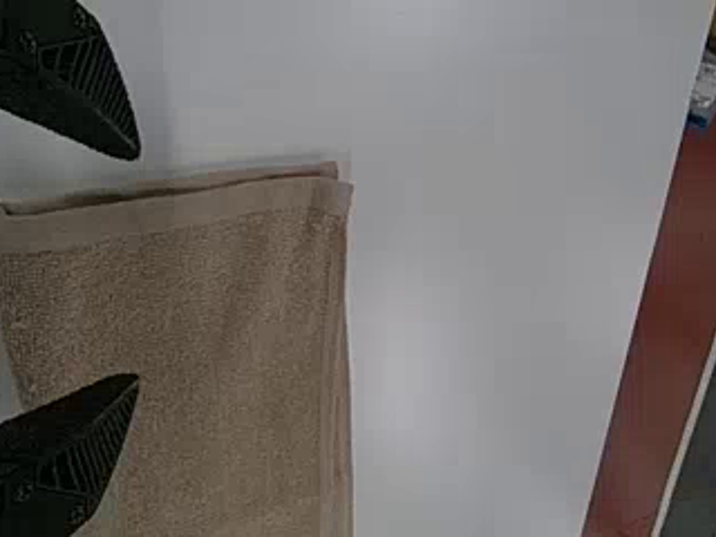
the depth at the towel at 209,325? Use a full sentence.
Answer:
In camera coordinates, the towel at 209,325 has a depth of 9.5 inches.
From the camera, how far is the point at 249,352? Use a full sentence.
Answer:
The point at 249,352 appears at a camera distance of 10.2 inches.
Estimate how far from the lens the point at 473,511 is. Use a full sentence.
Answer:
The point at 473,511 appears at a camera distance of 16.8 inches.
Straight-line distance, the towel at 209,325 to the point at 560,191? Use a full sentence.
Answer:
The real-world distance between the towel at 209,325 and the point at 560,191 is approximately 10.3 inches.
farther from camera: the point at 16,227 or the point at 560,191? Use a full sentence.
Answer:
Measured from the camera, the farther of the point at 16,227 and the point at 560,191 is the point at 560,191.
